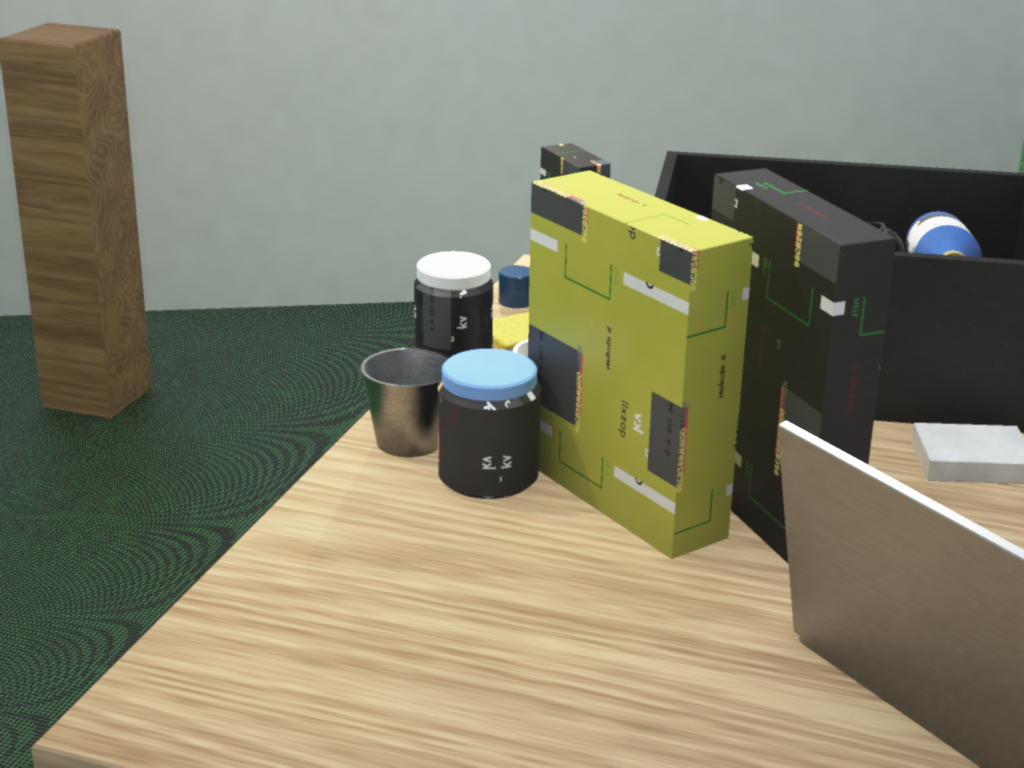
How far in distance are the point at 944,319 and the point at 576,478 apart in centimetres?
39.1

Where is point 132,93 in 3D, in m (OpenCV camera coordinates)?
(-0.945, -0.723, 3.898)

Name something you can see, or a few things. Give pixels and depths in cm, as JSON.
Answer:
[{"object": "cylinder", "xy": [514, 286], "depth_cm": 175.9}, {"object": "box", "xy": [638, 355], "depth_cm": 125.0}]

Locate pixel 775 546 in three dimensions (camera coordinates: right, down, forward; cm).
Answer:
(21.7, 13.4, 128.8)

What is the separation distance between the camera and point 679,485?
49.21 inches

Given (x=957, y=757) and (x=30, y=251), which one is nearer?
(x=957, y=757)

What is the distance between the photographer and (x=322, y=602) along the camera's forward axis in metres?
1.21

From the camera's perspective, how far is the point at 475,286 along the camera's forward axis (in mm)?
1479

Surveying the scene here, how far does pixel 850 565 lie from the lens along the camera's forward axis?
1.07 metres

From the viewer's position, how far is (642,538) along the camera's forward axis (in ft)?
4.28

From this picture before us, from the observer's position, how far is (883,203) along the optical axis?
5.657ft

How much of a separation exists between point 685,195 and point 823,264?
61.3 centimetres

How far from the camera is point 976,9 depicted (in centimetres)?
409.8

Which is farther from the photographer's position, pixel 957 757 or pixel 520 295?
pixel 520 295

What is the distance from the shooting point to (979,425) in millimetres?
1466

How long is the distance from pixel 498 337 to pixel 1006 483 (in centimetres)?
52.8

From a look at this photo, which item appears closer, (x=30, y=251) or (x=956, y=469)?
(x=956, y=469)

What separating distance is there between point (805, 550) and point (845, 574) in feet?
0.13
